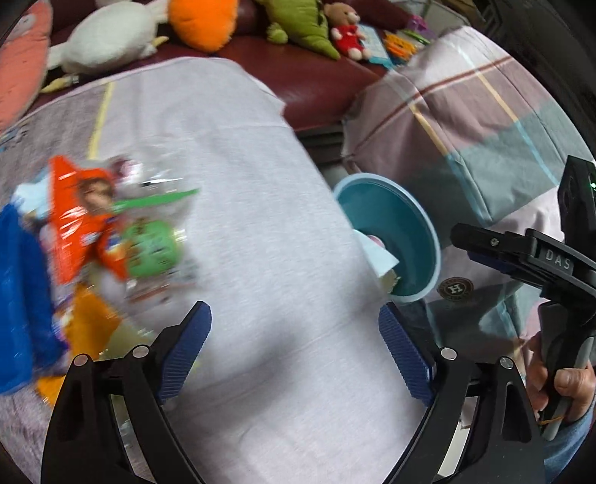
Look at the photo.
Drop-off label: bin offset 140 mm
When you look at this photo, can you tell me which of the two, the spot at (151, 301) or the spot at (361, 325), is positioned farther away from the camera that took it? The spot at (361, 325).
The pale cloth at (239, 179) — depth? 22.9 cm.
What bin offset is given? The bin offset is 140 mm.
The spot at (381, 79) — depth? 41.9 cm.
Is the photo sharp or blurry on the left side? Somewhat blurry
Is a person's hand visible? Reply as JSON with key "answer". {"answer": "yes"}
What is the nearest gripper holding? Nothing, it's open and empty
